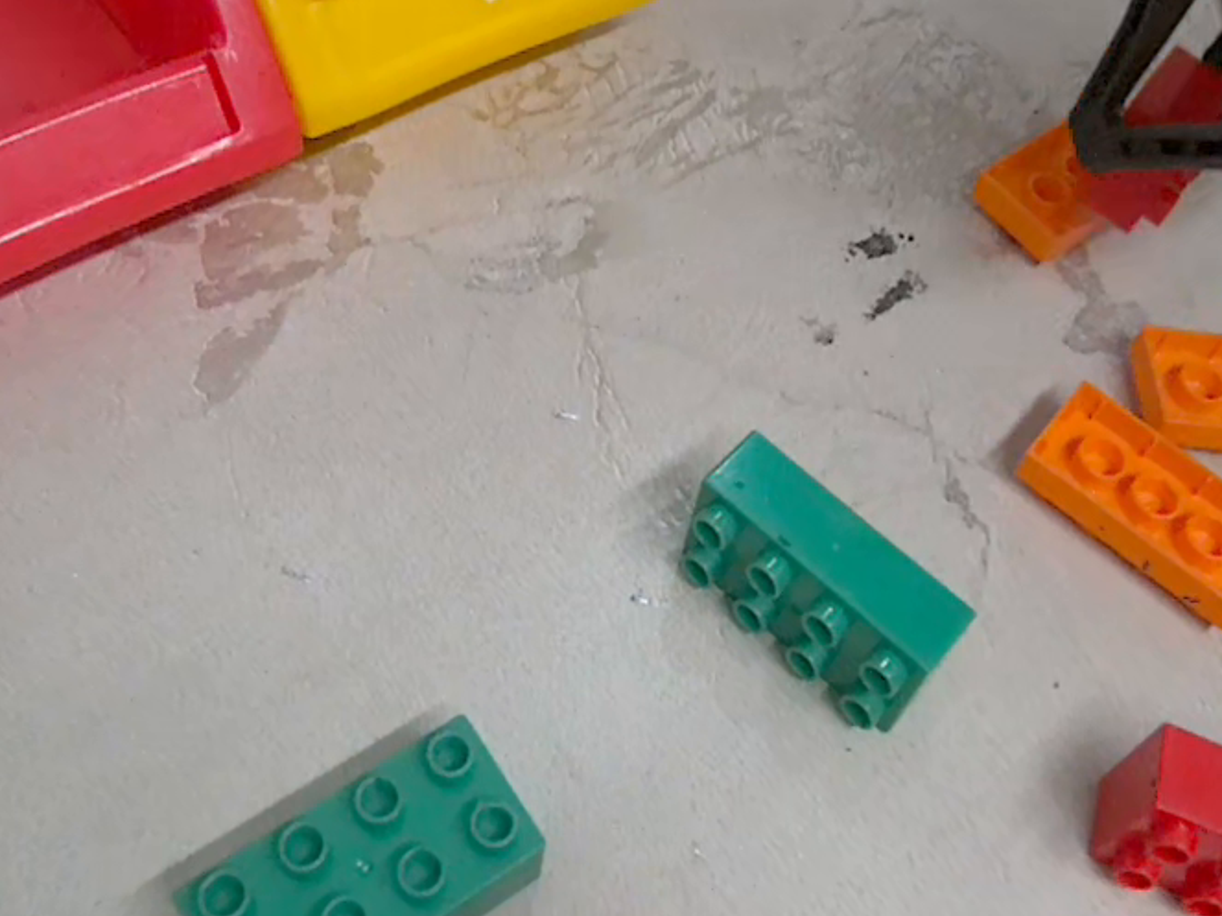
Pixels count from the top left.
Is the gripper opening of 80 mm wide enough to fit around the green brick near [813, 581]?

yes

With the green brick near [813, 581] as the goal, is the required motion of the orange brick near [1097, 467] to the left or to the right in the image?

left

